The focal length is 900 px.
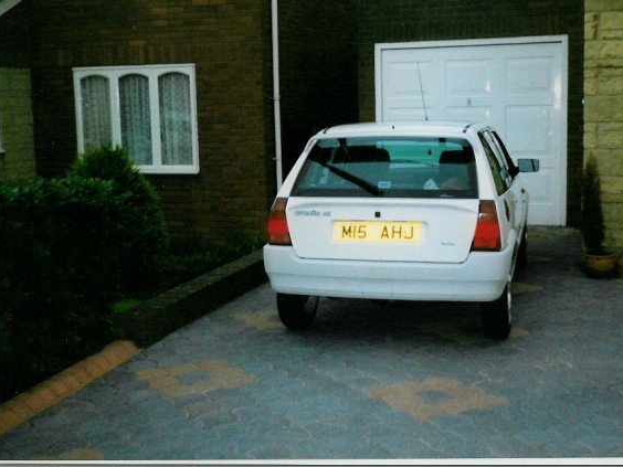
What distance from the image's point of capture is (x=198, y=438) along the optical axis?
5.08 metres

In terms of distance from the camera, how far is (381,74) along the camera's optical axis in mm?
12935

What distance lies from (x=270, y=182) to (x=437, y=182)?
529 centimetres

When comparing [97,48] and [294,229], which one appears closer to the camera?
[294,229]

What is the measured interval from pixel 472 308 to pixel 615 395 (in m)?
2.50

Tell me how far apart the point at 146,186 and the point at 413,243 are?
11.9ft

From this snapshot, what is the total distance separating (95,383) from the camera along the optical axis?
613 cm

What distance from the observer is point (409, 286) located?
6311 mm

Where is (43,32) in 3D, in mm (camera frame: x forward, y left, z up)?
(12181, 3608, 2707)

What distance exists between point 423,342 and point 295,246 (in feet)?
4.22

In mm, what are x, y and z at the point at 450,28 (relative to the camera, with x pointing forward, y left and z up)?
(12495, -1917, 2842)

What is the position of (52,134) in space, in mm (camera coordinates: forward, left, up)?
(12454, 3567, 1369)

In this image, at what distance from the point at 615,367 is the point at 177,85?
7.40 meters

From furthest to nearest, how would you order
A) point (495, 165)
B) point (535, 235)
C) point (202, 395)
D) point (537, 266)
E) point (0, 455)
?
1. point (535, 235)
2. point (537, 266)
3. point (495, 165)
4. point (202, 395)
5. point (0, 455)

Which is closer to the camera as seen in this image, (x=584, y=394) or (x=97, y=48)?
(x=584, y=394)

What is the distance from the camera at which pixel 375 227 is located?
21.0ft

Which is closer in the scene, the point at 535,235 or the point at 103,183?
the point at 103,183

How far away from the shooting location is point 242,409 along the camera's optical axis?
18.2ft

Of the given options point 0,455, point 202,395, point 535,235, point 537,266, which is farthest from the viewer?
point 535,235

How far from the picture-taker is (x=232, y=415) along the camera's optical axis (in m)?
5.44

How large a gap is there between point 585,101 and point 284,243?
4.40 metres

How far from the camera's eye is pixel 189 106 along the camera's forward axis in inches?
466

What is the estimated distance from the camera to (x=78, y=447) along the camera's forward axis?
16.4 feet
